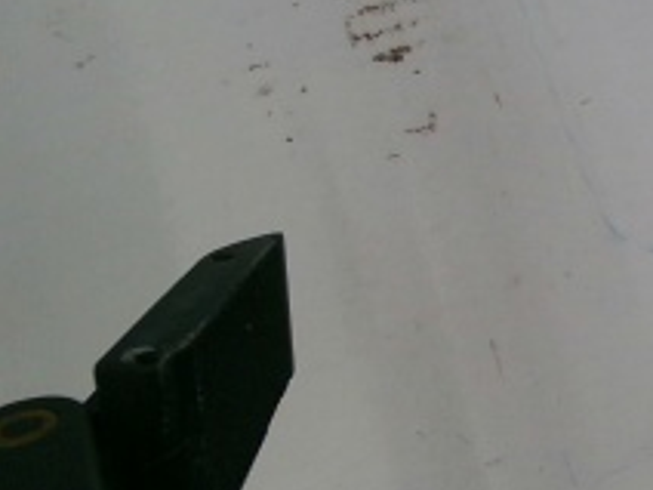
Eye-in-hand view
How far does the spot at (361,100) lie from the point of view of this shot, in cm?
27.3 cm
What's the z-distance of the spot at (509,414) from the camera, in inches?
10.0 in
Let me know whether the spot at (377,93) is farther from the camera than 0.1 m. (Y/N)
Y
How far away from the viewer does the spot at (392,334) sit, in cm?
25.8 cm
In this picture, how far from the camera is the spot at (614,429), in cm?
25.2 cm
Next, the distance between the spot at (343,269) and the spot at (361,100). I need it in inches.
2.7 in
